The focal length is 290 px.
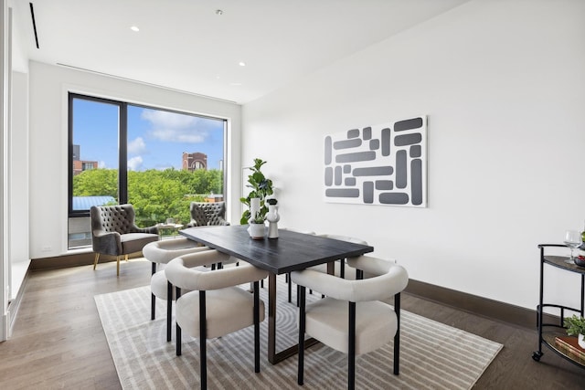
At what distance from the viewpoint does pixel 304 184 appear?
472 cm

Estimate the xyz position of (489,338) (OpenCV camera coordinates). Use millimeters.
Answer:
(1611, 1173, 2348)

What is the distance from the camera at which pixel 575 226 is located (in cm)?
228

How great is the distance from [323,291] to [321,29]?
9.72ft

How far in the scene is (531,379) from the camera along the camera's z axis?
1844mm

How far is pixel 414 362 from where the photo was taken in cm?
202

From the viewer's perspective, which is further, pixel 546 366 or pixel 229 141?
pixel 229 141

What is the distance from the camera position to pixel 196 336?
5.54 ft

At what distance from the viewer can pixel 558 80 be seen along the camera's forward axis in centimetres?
235

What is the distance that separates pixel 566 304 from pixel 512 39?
230cm

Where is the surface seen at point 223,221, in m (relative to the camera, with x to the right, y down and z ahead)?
(-1.35, 0.52, 5.61)

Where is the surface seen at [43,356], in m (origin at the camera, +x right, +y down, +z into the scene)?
(-1.80, 1.17, 2.08)

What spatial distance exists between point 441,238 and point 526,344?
1.10 m

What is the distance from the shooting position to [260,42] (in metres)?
3.57

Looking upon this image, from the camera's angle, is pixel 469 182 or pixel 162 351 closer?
pixel 162 351

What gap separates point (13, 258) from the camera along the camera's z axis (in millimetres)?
3922

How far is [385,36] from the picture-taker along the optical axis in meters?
3.44

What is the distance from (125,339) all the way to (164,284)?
598mm

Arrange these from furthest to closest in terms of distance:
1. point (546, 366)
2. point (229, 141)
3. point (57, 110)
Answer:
point (229, 141) > point (57, 110) > point (546, 366)

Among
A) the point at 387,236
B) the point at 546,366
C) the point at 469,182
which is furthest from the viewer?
the point at 387,236

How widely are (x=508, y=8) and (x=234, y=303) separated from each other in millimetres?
3397

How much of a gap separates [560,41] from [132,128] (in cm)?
583

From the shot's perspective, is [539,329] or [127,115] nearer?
[539,329]
